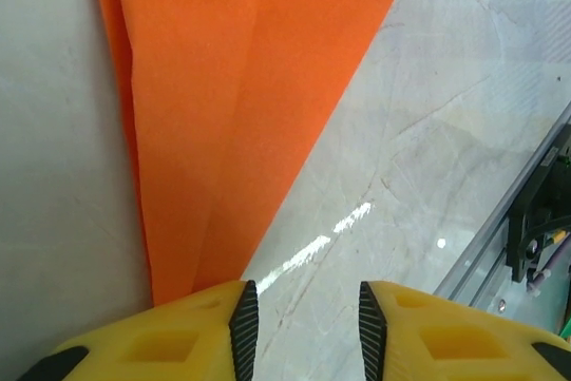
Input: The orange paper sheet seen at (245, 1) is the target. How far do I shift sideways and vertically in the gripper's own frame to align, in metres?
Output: 0.013 metres to the left / 0.062 metres up
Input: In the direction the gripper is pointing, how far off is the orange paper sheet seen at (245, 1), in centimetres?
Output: 2.0 centimetres
